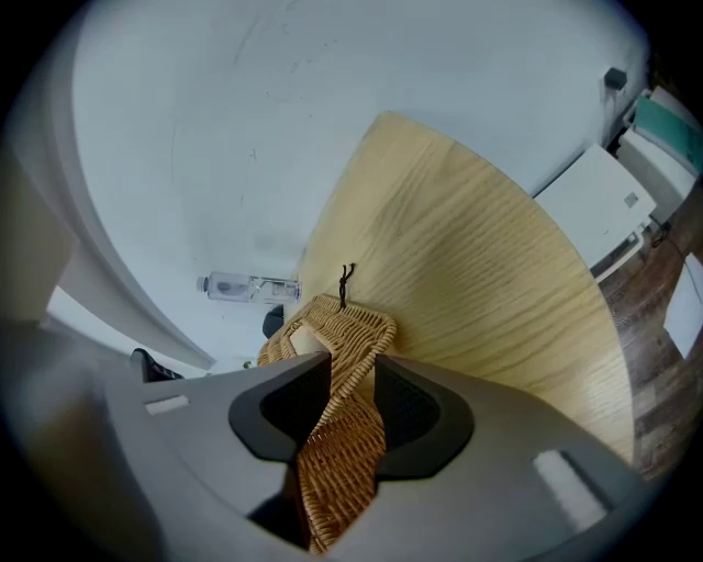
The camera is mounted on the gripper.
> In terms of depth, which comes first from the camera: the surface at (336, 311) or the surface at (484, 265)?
surface at (484, 265)
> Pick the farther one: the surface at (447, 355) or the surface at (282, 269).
surface at (282, 269)
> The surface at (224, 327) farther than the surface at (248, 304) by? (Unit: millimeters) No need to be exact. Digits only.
170
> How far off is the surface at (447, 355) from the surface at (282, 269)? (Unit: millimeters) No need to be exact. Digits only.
437
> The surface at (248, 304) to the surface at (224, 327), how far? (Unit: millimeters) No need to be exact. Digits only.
381
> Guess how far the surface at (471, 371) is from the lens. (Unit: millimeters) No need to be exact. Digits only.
74
